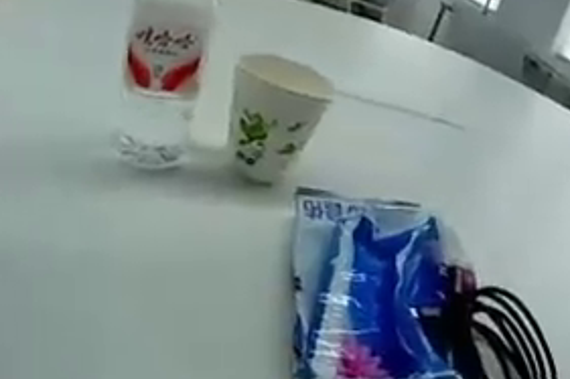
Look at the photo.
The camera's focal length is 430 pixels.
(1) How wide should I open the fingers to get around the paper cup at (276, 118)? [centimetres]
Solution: 6.0 cm.
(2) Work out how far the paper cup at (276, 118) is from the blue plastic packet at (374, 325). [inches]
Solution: 5.7 in.
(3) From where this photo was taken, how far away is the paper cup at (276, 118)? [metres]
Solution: 0.273 m.
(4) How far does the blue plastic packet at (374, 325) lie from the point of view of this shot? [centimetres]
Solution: 21.6 cm.
